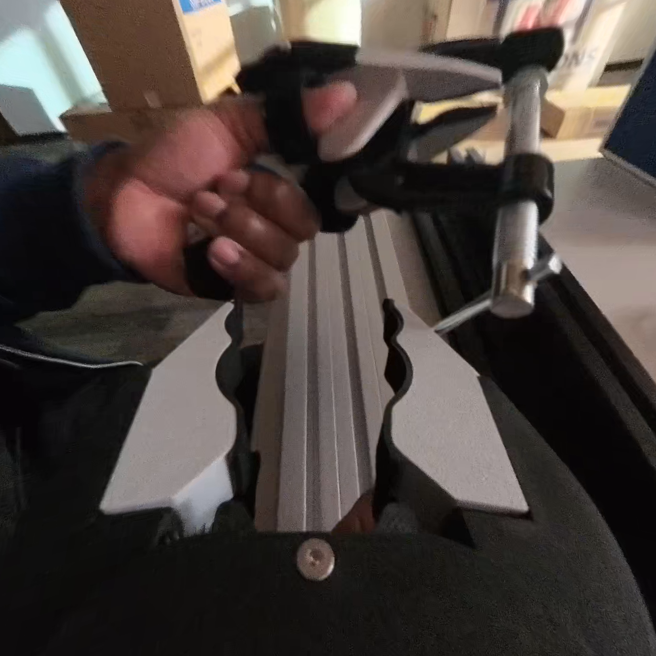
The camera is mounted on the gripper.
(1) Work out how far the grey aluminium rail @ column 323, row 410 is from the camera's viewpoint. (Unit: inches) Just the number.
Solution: 8.5
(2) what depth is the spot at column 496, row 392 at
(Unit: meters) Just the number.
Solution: 0.089
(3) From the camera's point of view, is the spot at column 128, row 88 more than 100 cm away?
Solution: Yes.
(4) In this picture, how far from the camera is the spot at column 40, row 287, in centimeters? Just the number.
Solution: 20.4
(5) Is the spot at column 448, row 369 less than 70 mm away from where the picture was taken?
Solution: No.
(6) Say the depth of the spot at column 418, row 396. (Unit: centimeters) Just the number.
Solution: 8.7
